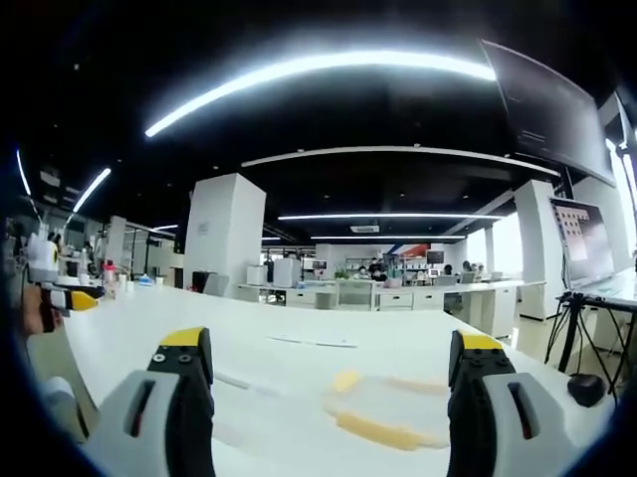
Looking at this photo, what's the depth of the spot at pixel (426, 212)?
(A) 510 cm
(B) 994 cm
(A)

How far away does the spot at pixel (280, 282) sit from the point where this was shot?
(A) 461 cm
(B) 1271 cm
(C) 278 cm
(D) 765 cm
(C)

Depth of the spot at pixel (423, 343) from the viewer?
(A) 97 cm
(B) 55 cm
(B)

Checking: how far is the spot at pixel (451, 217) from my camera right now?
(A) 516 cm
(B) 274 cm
(A)

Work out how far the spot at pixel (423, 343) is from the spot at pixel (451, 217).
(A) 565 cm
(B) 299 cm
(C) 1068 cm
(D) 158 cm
(A)

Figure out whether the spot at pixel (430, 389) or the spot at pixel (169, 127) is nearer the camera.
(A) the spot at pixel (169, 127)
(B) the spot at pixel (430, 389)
(B)

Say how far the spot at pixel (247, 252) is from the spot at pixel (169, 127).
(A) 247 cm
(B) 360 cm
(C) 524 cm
(A)

